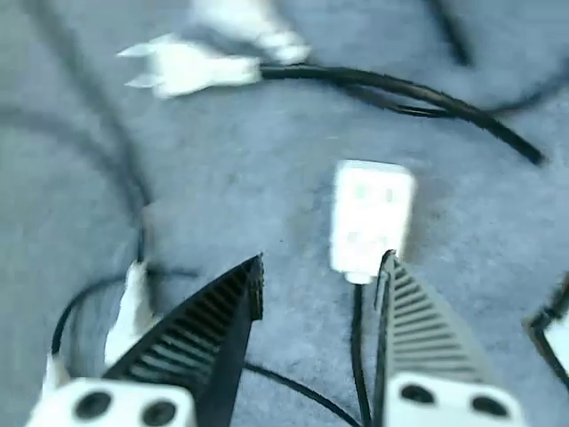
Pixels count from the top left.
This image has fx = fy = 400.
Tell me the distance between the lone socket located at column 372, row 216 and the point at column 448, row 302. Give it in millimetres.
70 millimetres

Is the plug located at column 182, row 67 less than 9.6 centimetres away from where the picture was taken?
no

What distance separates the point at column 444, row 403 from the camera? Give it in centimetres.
7.3 centimetres

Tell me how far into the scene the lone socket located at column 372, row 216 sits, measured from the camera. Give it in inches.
6.7 inches

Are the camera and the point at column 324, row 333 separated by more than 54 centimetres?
no

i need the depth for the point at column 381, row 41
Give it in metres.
0.154 metres

